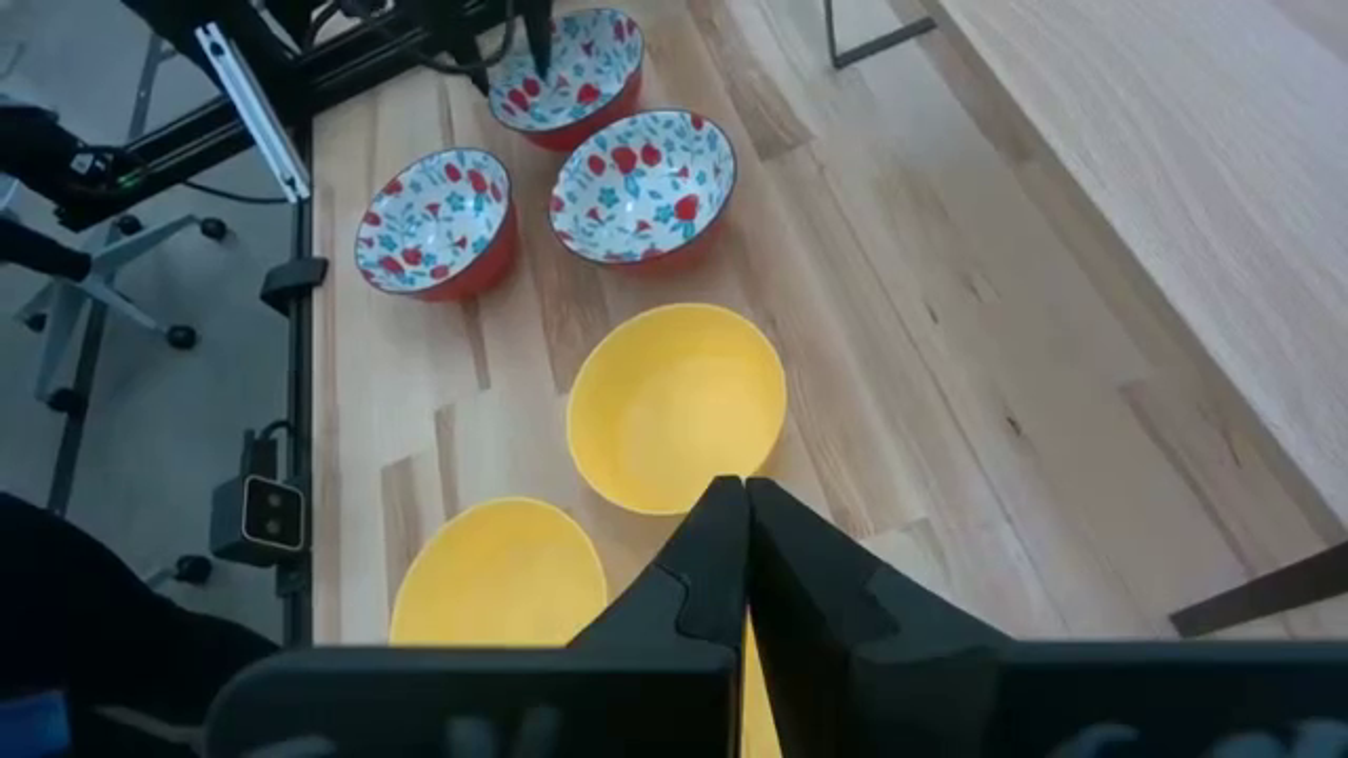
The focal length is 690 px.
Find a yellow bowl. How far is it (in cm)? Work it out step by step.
Pixel: (677, 409)
Opposite edges: (576, 461), (774, 349)
Size in pixels = √((774 − 576)² + (461 − 349)²) = 227 px
Real size ≈ 12.0 cm
Depth = focal length × real size / size in pixels = 690 × 12.0 / 227 = 36.5 cm
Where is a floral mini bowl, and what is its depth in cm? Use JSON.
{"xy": [437, 234], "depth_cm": 50.9}
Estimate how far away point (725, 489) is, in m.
0.100
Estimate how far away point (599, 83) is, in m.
0.523
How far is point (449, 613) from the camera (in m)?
0.370
